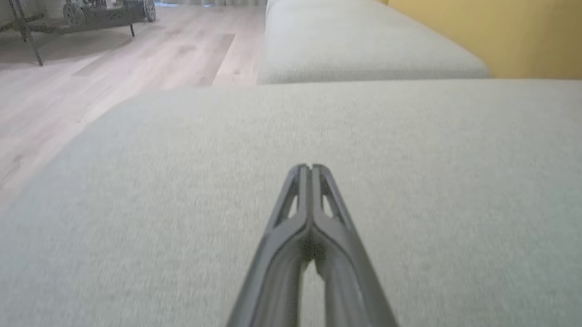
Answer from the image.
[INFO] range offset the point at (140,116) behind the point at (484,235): 19.6 cm.
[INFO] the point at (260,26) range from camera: 262.5 cm.
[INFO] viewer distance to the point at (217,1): 359.1 cm.
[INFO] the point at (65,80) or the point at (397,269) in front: The point at (397,269).
